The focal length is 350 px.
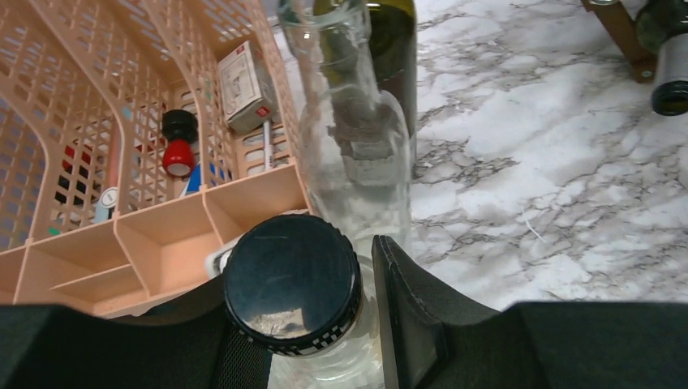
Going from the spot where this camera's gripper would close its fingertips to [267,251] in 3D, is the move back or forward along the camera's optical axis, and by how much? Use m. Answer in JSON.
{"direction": "back", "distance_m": 0.068}

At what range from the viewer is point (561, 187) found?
33.7cm

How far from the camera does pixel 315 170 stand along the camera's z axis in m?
0.16

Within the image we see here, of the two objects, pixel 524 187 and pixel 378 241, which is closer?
pixel 378 241

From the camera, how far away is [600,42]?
417 mm

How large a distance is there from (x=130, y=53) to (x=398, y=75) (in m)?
0.34

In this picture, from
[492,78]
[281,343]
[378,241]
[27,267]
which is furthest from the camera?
[492,78]

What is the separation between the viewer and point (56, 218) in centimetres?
34.5

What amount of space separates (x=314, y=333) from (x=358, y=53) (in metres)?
0.09

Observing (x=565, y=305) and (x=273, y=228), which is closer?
(x=565, y=305)

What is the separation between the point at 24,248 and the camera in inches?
11.55

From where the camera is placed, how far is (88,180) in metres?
0.39

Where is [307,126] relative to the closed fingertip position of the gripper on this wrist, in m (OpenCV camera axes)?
(-0.010, -0.050, 0.001)

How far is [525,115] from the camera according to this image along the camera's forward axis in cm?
38.4

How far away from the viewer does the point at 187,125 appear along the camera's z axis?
1.354 ft

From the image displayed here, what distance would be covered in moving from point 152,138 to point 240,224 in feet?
0.54

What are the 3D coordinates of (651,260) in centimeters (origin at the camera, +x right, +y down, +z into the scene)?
(25.7, 5.2, 29.3)

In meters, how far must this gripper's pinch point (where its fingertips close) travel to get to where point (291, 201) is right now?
0.18

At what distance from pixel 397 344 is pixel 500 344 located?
4.8 centimetres

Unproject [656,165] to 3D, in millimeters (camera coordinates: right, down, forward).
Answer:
(296, -32, 332)

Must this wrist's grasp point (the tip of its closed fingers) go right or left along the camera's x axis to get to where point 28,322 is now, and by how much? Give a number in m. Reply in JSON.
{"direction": "left", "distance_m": 0.023}

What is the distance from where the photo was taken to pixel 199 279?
32.4 centimetres

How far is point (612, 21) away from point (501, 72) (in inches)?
4.35

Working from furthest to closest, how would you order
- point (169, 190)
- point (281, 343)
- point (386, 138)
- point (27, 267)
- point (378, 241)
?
1. point (169, 190)
2. point (27, 267)
3. point (386, 138)
4. point (378, 241)
5. point (281, 343)

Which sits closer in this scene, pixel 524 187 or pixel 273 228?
pixel 273 228

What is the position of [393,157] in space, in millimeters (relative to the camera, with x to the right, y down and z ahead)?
(22, -19, 165)

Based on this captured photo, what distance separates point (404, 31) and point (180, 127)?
0.30 metres
